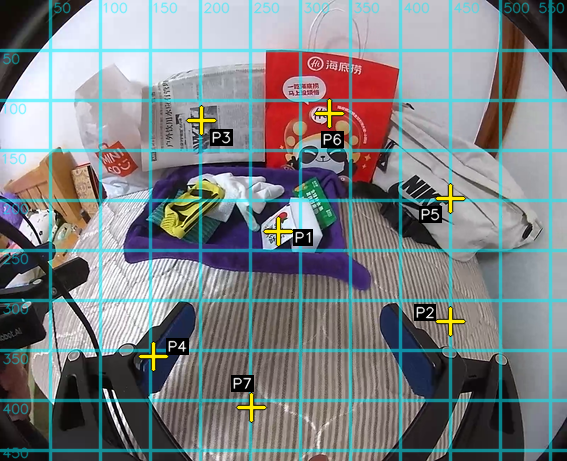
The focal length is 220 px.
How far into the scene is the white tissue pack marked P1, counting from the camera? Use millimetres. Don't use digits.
Three hundred twenty-four millimetres.
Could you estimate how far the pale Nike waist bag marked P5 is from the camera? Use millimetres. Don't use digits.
Two hundred ninety-four millimetres.
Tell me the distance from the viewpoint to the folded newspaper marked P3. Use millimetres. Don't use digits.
Three hundred sixty-three millimetres.
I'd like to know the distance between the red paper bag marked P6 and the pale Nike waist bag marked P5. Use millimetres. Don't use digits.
Two hundred sixty-two millimetres.
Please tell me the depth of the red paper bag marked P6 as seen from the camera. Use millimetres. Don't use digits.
Three hundred forty millimetres.
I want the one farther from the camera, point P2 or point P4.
Point P2.
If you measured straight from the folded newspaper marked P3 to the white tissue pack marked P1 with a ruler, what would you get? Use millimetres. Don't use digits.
Two hundred seventy-nine millimetres.
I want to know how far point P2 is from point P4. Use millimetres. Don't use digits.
Three hundred seventy-six millimetres.
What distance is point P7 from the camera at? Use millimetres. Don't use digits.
One hundred ninety-two millimetres.
